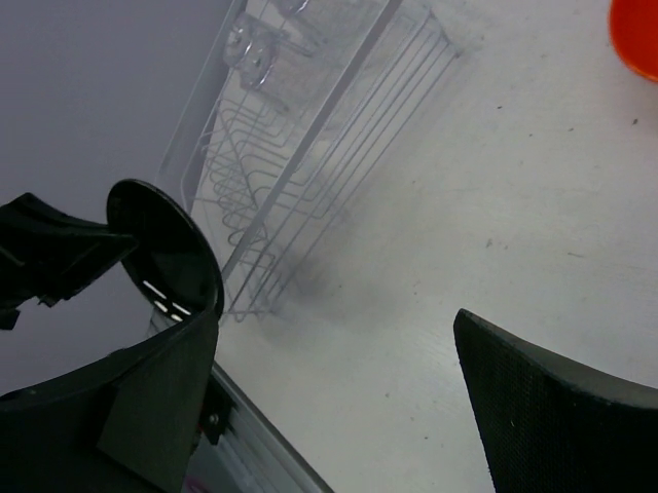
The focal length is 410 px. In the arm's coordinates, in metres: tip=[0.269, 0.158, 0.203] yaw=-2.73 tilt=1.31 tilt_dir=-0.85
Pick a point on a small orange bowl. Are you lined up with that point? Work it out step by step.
Small orange bowl: at (633, 17)
Going straight down, the gripper lands at: (548, 333)
Offset right in the image ≈ 0.089 m
Offset up in the image ≈ 0.161 m
Image right, in the arm's axes = (cos(yaw), sin(yaw)) = (cos(-2.73), sin(-2.73)) = (-0.916, -0.400)
Image up, in the arm's axes = (-sin(yaw), cos(yaw)) = (0.400, -0.916)
Move = offset right × image right + offset up × image up = 0.089 × (-0.916, -0.400) + 0.161 × (0.400, -0.916) = (-0.017, -0.183) m
Goal = tip + move = (0.269, 0.158) + (-0.017, -0.183) = (0.252, -0.025) m
Distance to move = √((-0.017)² + (-0.183)²) = 0.184 m
Lined up (within 0.02 m)? 0.184 ≥ 0.02, so no
